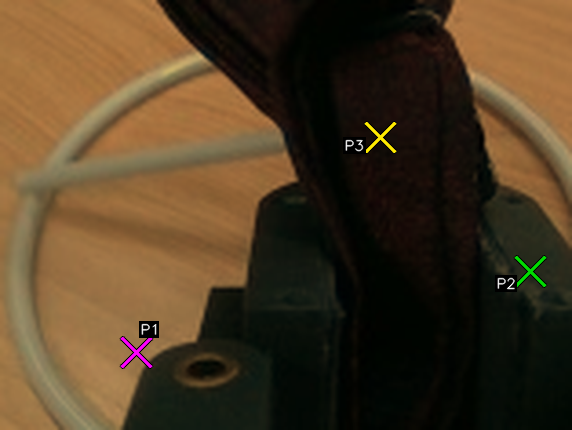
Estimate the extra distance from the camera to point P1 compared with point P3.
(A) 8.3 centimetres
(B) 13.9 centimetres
(A)
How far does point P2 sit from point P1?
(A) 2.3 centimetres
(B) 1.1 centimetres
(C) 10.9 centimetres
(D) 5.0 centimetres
(C)
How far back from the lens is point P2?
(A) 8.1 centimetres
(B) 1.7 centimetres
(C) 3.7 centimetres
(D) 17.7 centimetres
(A)
